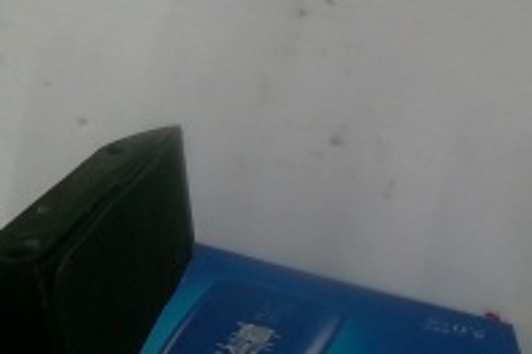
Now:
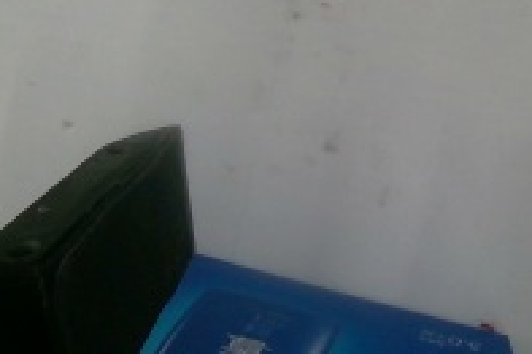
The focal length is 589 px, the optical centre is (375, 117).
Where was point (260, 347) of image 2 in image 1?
[269, 333]
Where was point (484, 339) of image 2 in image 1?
[489, 327]
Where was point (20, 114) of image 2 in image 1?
[36, 112]
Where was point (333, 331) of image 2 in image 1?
[340, 319]
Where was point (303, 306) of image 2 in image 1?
[311, 296]
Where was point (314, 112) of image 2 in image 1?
[320, 107]
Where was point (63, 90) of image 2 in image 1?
[77, 88]
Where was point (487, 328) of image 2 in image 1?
[492, 317]
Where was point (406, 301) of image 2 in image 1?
[412, 291]
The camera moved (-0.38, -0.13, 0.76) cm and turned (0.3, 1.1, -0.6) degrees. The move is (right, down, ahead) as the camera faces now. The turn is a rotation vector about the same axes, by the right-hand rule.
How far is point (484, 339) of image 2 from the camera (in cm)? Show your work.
In image 1: (489, 327)
Lens distortion: small
Without the rotation = (489, 327) rotated by (-0.3, -1.1, 0.6) degrees = (475, 331)
Parallax in x = 475 - 484 = -9 px, too small to triangulate
Depth by eye ~ 31.8 cm
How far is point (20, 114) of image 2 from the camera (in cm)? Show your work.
In image 1: (36, 112)
Lens distortion: small
Without the rotation = (36, 112) rotated by (-0.3, -1.1, 0.6) degrees = (21, 111)
Parallax in y = 111 - 114 = -3 px, too small to triangulate
Depth by eye ~ 35.1 cm
